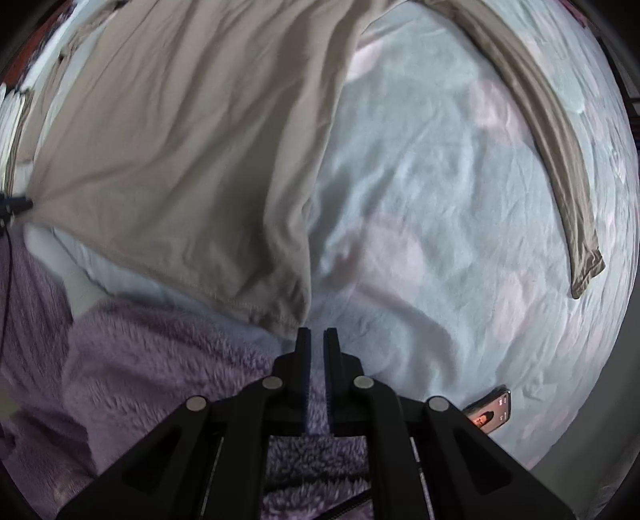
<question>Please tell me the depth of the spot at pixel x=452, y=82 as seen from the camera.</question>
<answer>13.7 cm or so.</answer>
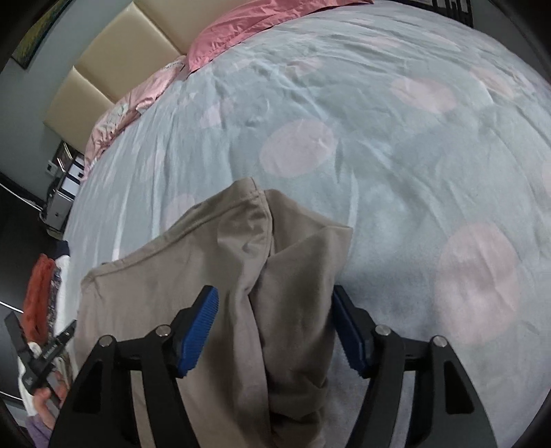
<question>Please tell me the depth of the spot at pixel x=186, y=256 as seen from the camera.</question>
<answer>17.5 cm or so.</answer>
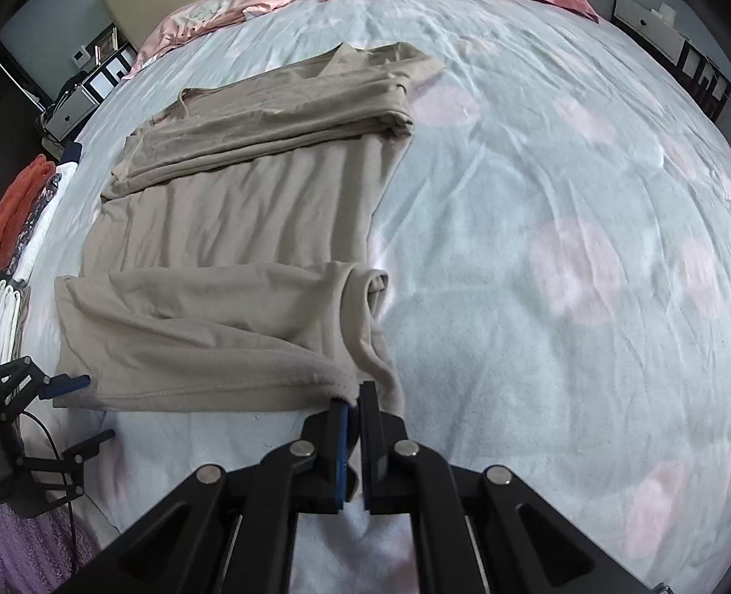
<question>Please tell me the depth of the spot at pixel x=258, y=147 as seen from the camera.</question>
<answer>22.8 cm or so.</answer>
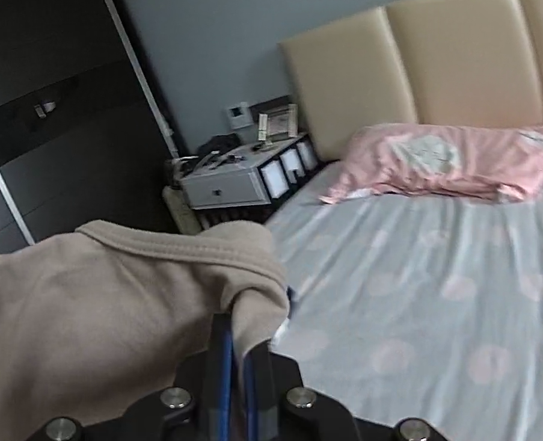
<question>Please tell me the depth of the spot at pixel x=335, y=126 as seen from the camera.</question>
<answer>139.5 cm or so.</answer>
